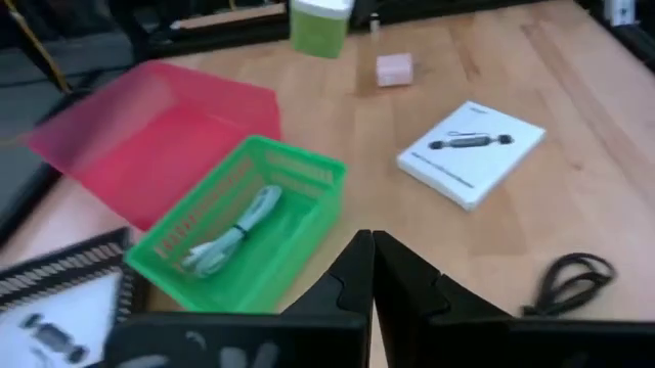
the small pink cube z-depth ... 414 millimetres
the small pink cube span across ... 43 millimetres
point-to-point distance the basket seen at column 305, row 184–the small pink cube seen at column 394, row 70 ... 205 millimetres
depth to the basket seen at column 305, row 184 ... 313 millimetres
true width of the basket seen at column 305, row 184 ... 151 millimetres
